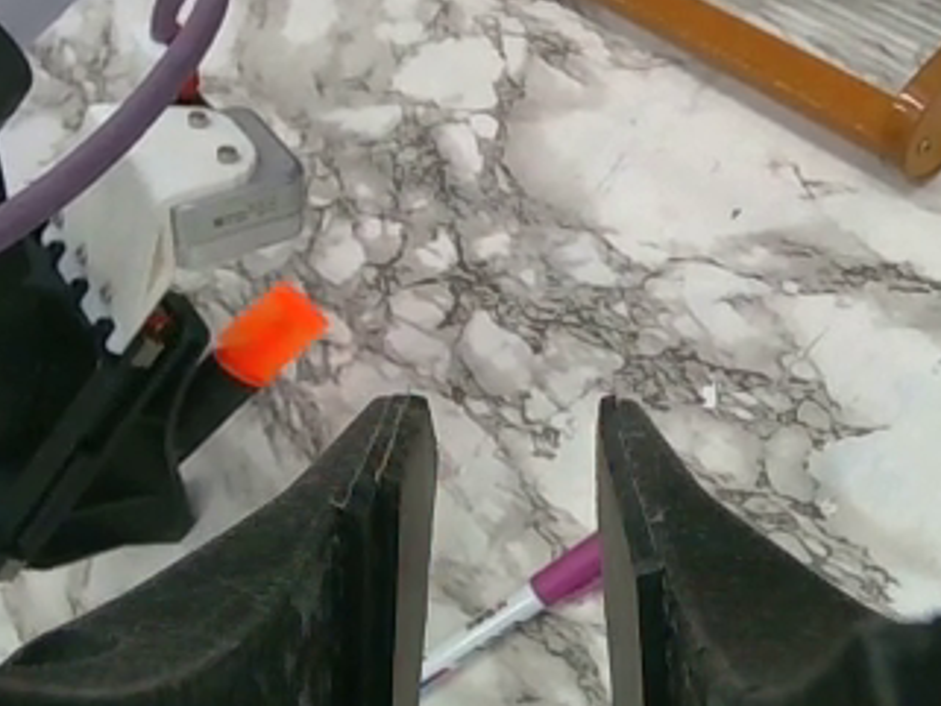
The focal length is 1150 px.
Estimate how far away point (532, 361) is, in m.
0.41
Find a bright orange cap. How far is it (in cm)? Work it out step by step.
Location: (282, 326)
Edges: (229, 372), (306, 300)
Size in pixels = √((306 - 229)² + (372 - 300)²) = 105 px
Physical size ≈ 3.6 cm
Distance from the camera = focal length × physical size / size in pixels = 1150 × 3.6 / 105 = 39.4 cm
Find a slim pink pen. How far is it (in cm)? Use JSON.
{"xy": [576, 569], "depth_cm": 35.8}
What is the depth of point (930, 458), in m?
0.35
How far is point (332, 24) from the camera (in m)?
0.55
